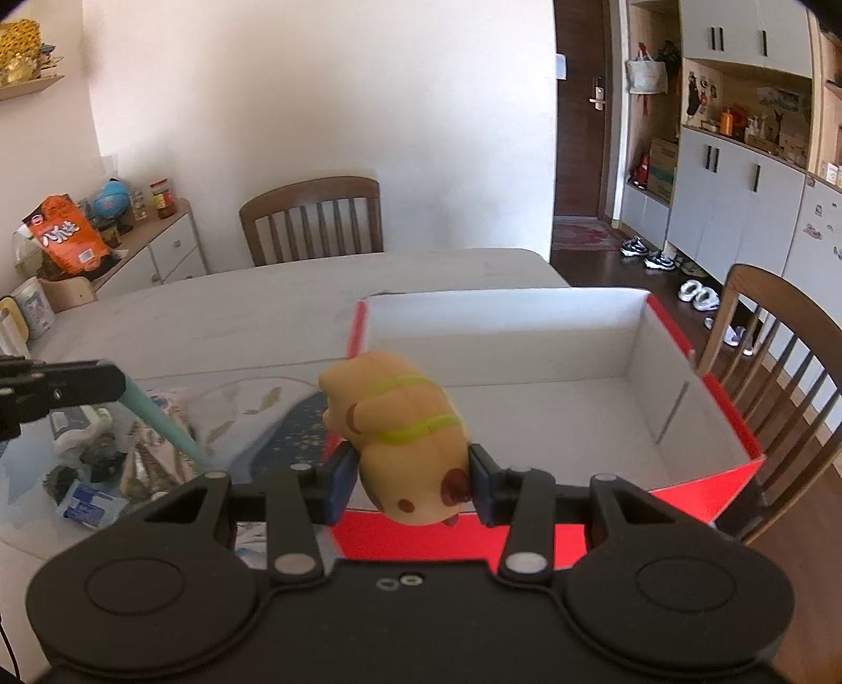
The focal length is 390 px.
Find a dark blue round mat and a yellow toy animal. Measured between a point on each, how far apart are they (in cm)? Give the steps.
Dark blue round mat: pixel (284, 437), depth ~ 37.0 cm
Yellow toy animal: pixel (404, 421), depth ~ 12.6 cm
Gap in the image plane ~ 13.6 cm
Depth gap = 37.0 - 12.6 = 24.4 cm
Distance = sqrt(gap in the image plane**2 + depth gap**2) = sqrt(13.6**2 + 24.4**2) = 27.9 cm
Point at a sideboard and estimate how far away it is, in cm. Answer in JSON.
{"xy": [157, 253], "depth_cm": 99.6}
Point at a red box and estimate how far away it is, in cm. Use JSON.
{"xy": [684, 368], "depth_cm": 26.7}
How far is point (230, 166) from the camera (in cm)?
111.8
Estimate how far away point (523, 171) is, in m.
1.192
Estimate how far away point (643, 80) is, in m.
1.888
